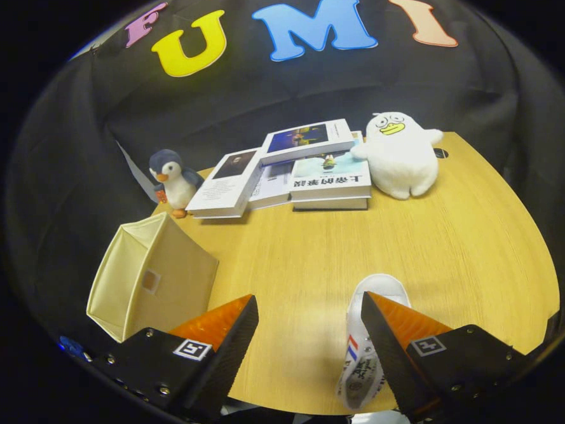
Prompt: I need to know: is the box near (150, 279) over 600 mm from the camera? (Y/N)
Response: N.

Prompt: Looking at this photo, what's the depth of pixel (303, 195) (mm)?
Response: 419

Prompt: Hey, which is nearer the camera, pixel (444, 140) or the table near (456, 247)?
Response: table near (456, 247)

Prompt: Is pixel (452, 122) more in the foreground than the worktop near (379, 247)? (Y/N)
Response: N.

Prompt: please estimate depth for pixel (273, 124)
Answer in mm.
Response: 729

